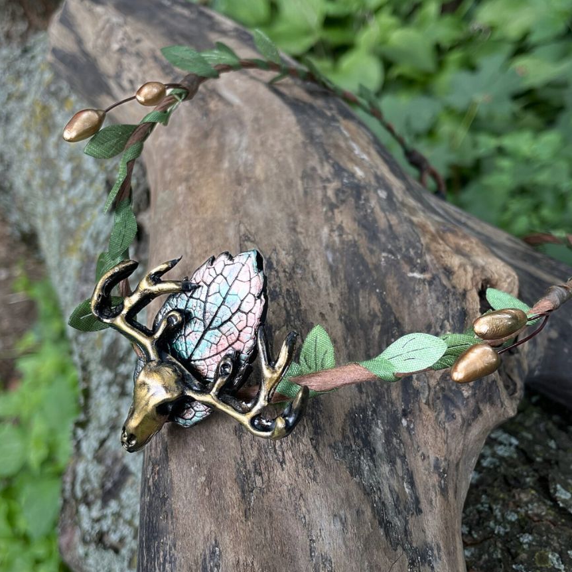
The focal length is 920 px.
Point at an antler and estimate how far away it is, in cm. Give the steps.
Pixel: (262, 396)
Opposite edges: (186, 393), (306, 388)
Apparent span = sqrt((306 - 186)**2 + (393 - 388)**2) = 120 px
Real span ~ 3.6 cm
Depth = focal length * real span / apparent span = 920 * 3.6 / 120 = 27.6 cm
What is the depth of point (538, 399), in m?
0.378
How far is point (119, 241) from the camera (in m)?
0.310
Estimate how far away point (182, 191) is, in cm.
34.7
